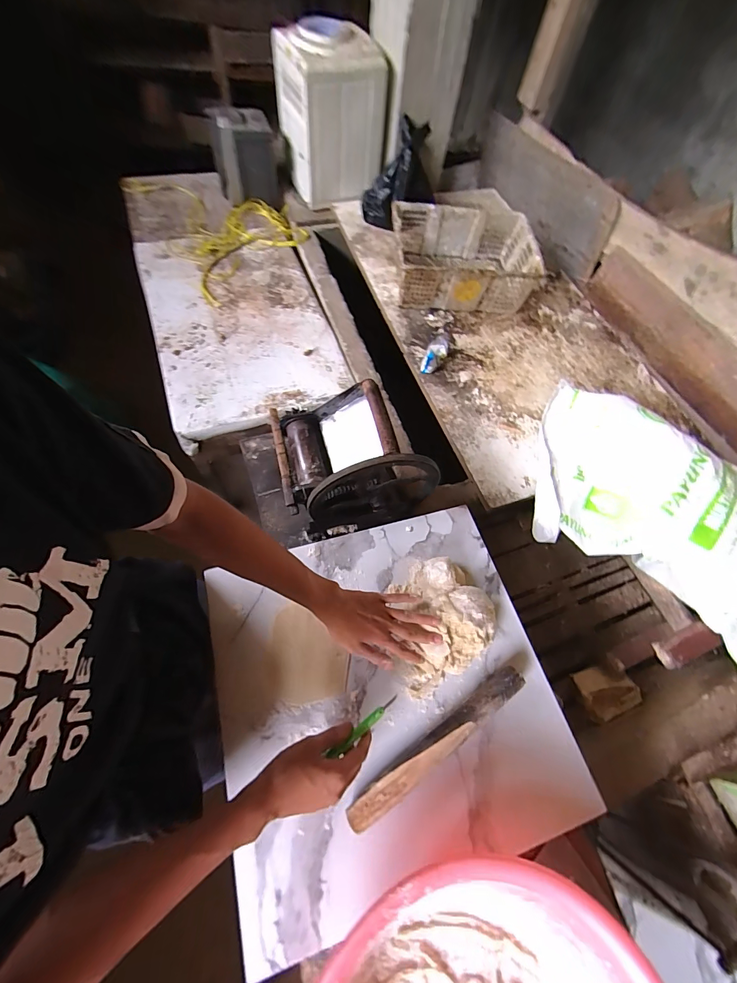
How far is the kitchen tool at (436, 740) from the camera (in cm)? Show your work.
Edges: (348, 825), (516, 670)
True span across the line of sight ≈ 32.4 cm
Span in pixels = sqrt((516 - 348)^2 + (825 - 670)^2) = 229 px
Focal length ≈ 370 px
Depth = focal length * true span / span in pixels = 370 * 32.4 / 229 = 52.3 cm
